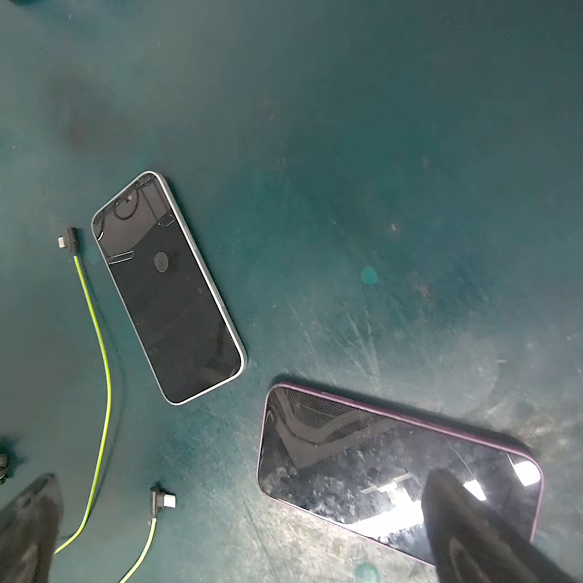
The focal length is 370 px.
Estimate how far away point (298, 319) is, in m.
0.24
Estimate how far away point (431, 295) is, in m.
0.21
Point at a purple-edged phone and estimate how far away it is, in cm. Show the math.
Position in the image: (350, 456)
Opposite edges: (379, 542), (414, 417)
Apparent size = sqrt((414 - 379)^2 + (542 - 417)^2) = 130 px
Real size ≈ 7.4 cm
Distance from the camera = focal length * real size / apparent size = 370 * 7.4 / 130 = 21.1 cm
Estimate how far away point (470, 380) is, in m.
0.20
